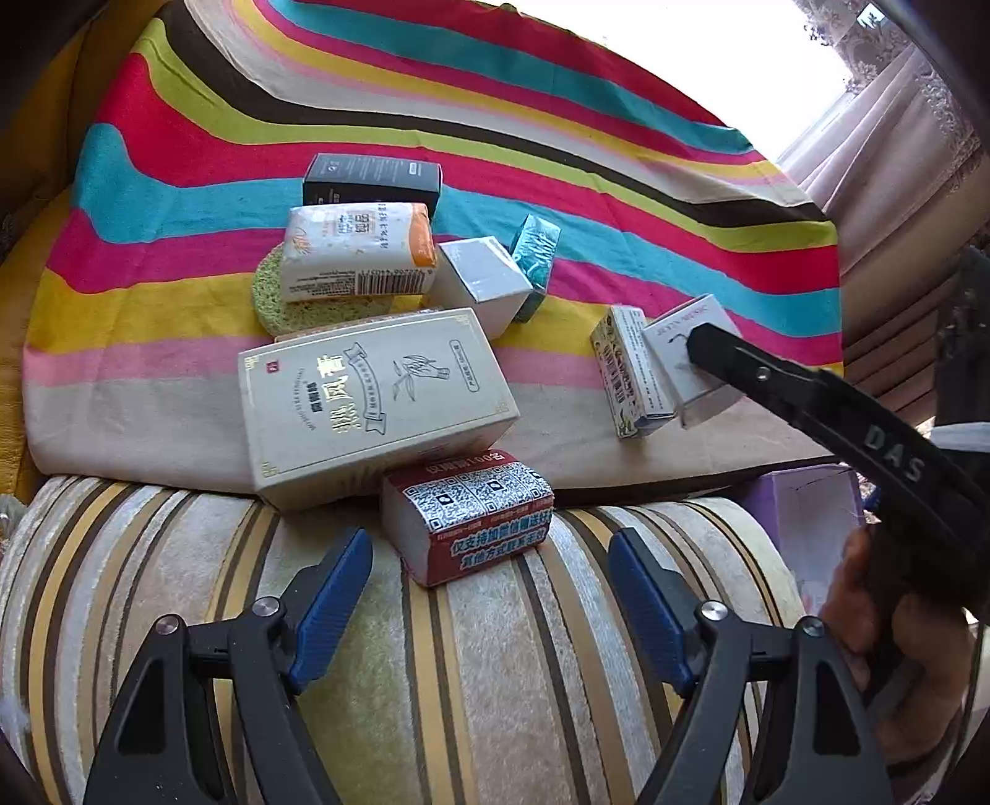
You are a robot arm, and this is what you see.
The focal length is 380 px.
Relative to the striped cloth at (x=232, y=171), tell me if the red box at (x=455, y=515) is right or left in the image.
right
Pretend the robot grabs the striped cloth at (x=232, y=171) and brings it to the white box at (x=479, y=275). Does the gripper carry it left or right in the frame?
right
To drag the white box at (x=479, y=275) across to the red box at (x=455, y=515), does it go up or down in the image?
down
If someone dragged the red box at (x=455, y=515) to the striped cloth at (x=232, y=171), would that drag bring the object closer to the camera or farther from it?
farther
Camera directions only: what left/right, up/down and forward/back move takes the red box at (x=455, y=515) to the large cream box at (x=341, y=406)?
37 mm left, 35 mm up, 4 mm back
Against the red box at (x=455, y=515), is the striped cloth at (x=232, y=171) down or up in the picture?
up
